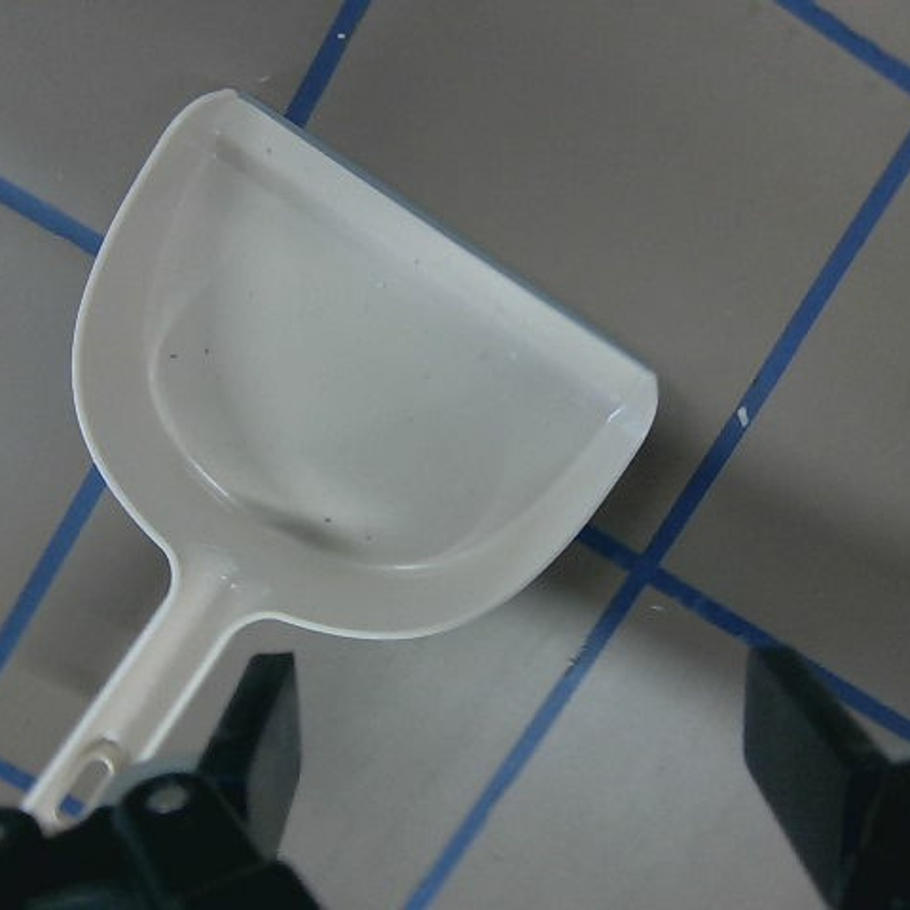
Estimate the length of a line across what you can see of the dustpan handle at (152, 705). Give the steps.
Actual span: about 3.1 cm
Endpoints: (112, 674), (174, 722)
Apparent span = sqrt((174 - 112)^2 + (722 - 674)^2) = 78 px
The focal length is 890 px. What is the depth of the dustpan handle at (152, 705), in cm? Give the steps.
Depth = focal length * actual span / apparent span = 890 * 3.1 / 78 = 35.4 cm
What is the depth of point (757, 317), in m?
0.396
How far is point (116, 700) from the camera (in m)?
0.340
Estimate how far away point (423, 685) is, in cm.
41.6
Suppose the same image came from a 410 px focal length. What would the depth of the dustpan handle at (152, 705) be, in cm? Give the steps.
Depth = focal length * actual span / apparent span = 410 * 3.1 / 78 = 16.3 cm
